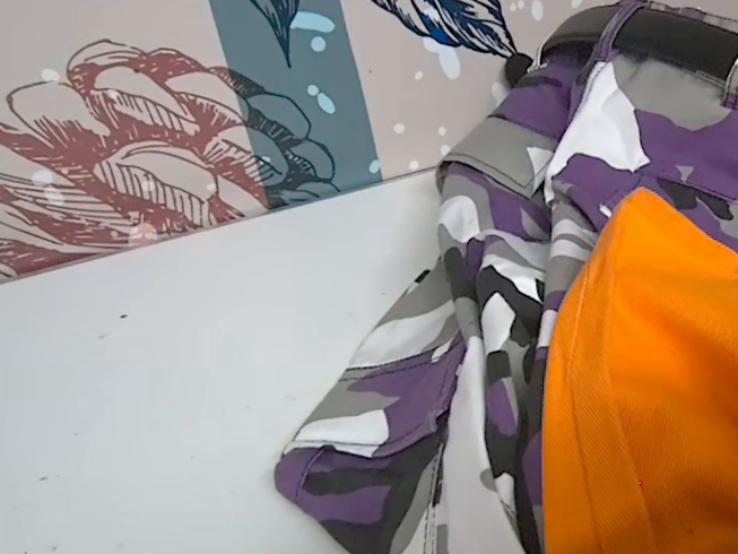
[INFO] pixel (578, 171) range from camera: 19 in
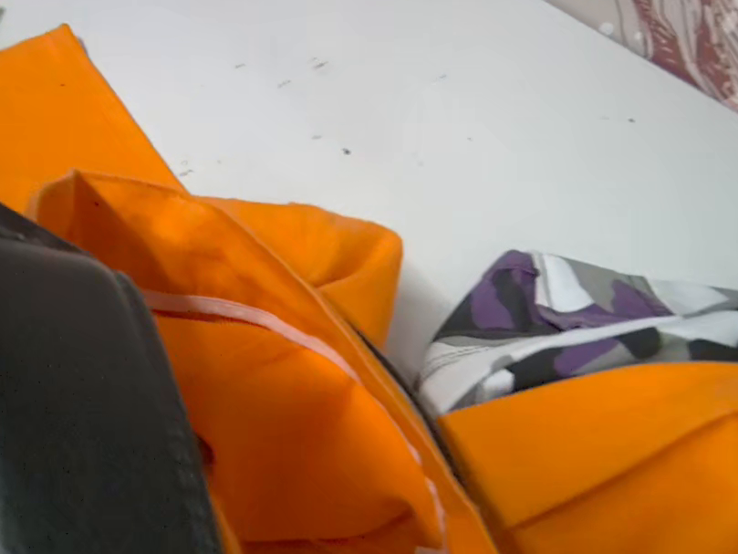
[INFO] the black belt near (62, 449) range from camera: 3 in
